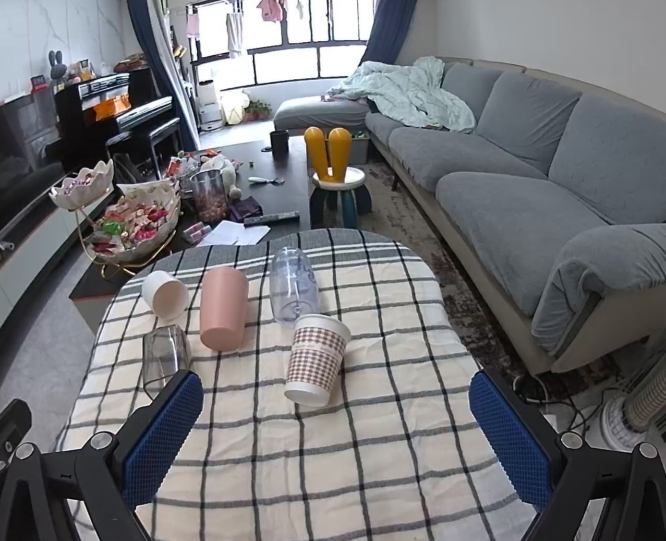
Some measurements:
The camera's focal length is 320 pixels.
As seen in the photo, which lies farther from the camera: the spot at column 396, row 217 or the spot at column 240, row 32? the spot at column 240, row 32
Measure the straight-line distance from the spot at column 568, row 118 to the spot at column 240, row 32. ~13.5 ft
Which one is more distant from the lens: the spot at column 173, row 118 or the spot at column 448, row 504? the spot at column 173, row 118
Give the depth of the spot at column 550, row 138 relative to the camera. ~3.9 ft
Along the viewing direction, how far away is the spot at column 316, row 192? ~5.3 ft
